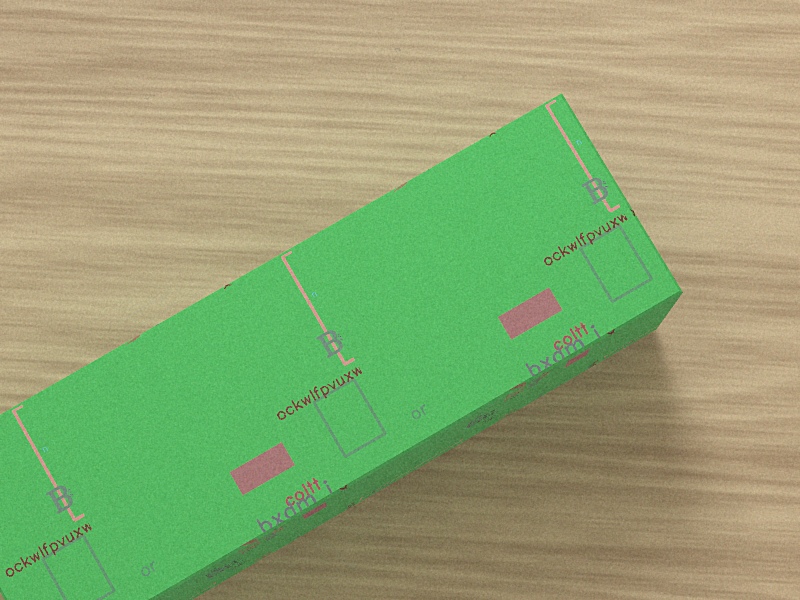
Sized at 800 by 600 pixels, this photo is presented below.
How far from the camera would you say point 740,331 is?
71.2cm

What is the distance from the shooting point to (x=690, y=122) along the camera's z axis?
72.2 centimetres

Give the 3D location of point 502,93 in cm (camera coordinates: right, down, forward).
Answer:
(3.1, -6.2, 72.4)

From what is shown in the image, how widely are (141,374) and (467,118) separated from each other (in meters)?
0.144

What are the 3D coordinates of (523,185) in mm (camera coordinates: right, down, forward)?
(33, -31, 644)

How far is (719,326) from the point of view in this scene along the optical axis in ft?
2.338

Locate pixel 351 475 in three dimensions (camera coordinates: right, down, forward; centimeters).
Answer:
(-1.3, 4.6, 63.3)

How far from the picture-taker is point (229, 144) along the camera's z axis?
722 mm

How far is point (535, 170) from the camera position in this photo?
64.5 centimetres

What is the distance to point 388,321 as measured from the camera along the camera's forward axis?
639 millimetres

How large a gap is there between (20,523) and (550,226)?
161 millimetres

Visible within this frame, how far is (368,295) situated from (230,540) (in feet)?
0.245

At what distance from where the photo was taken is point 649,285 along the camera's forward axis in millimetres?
640

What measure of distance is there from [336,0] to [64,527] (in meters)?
0.192

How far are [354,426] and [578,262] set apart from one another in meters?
0.074

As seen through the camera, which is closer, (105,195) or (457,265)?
(457,265)

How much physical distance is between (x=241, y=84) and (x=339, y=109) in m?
0.031

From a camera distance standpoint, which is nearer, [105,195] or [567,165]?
[567,165]

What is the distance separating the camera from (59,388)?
0.637 meters

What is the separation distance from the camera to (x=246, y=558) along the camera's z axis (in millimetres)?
669

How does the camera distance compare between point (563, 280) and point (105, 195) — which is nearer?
point (563, 280)
